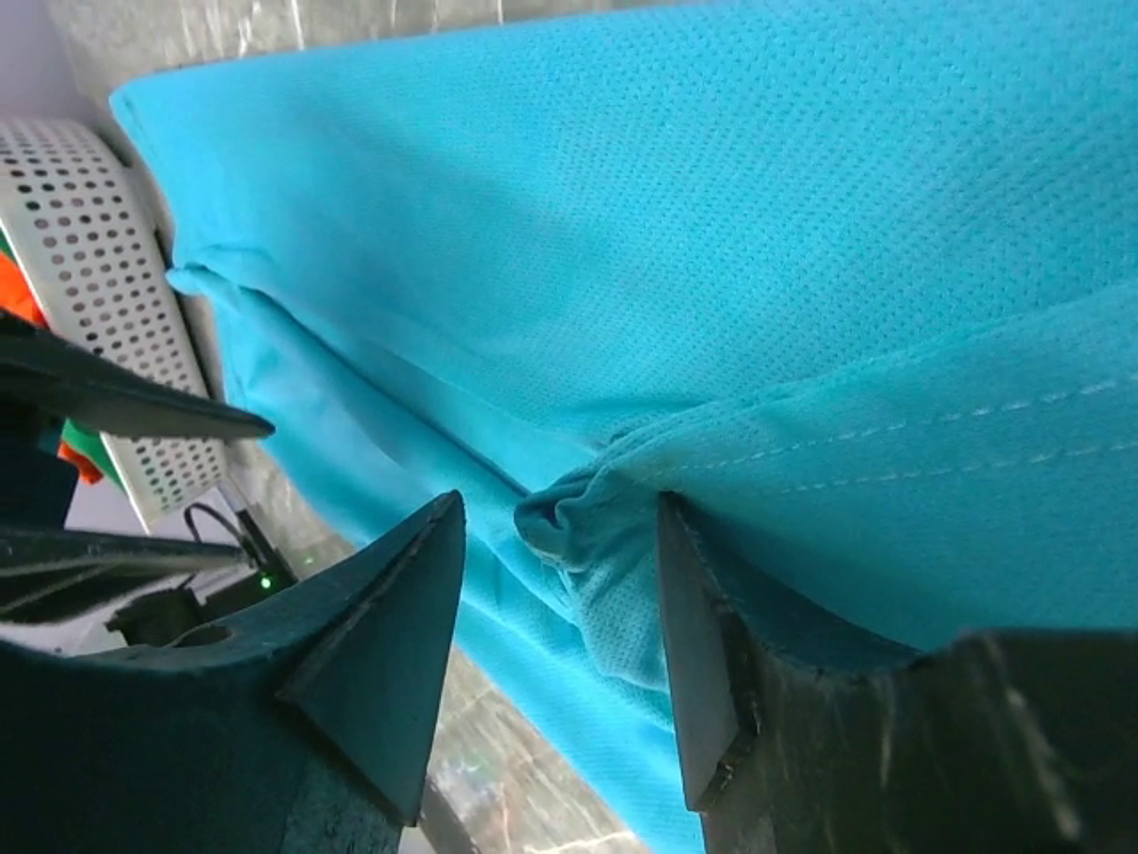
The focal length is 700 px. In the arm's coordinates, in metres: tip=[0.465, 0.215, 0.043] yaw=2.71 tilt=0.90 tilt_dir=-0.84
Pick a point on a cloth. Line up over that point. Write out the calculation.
Cloth: pixel (788, 265)
Spot straight below the gripper: (561, 508)
Offset right in the picture ≈ 0.032 m
Offset up in the picture ≈ 0.057 m
Picture right, in the arm's axes = (cos(yaw), sin(yaw)) = (cos(2.71), sin(2.71)) = (-0.908, 0.418)
Picture up, in the arm's axes = (-sin(yaw), cos(yaw)) = (-0.418, -0.908)
Move = offset right × picture right + offset up × picture up = 0.032 × (-0.908, 0.418) + 0.057 × (-0.418, -0.908) = (-0.053, -0.038) m
Goal = tip + move = (0.465, 0.215) + (-0.053, -0.038) = (0.412, 0.177) m
Distance to move = √((-0.053)² + (-0.038)²) = 0.065 m
Already lined up (within 0.02 m)? 0.065 ≥ 0.02, so no
